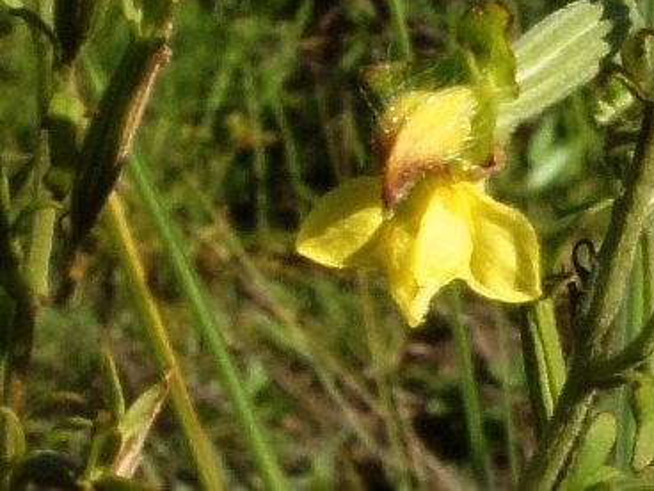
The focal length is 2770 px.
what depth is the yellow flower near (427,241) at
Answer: ~16.0 cm.
